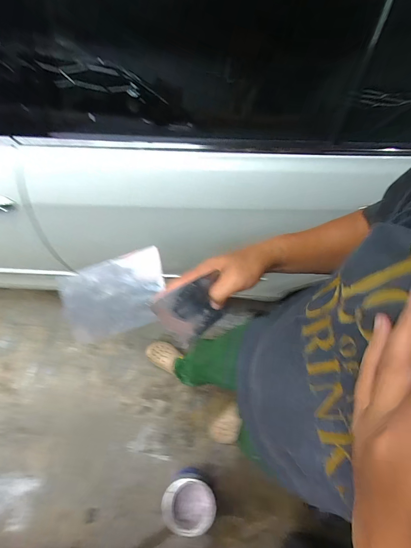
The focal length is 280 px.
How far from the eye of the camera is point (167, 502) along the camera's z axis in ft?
3.333

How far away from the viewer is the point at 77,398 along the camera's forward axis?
1.339 meters

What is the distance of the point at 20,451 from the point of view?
1.251 meters

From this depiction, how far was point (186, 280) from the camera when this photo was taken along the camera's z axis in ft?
1.190

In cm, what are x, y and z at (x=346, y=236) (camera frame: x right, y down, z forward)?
(20.7, -5.5, 41.7)

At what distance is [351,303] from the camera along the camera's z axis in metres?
0.277

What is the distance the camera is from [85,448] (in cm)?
126.1

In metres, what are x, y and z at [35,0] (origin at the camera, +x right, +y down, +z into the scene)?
(-0.533, -0.856, 0.888)

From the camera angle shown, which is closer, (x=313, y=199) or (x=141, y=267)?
(x=141, y=267)

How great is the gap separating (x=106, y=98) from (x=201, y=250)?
621 millimetres

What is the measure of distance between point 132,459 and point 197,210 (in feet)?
3.775

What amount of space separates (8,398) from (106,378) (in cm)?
45.3

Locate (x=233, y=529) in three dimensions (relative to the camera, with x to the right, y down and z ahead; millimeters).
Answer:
(116, 1044, 1164)

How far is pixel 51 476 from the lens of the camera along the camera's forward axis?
121.9cm

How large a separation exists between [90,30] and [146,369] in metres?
1.392

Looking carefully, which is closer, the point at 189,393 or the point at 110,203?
the point at 110,203

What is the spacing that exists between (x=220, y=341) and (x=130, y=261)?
470mm

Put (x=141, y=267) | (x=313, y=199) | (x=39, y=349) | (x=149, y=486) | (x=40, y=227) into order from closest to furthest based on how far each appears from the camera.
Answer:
(x=141, y=267), (x=313, y=199), (x=40, y=227), (x=149, y=486), (x=39, y=349)

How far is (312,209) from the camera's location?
71.2 centimetres

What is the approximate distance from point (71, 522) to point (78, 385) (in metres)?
0.518

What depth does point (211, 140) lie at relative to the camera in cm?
62.8

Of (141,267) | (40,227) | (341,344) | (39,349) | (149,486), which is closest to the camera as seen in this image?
(341,344)
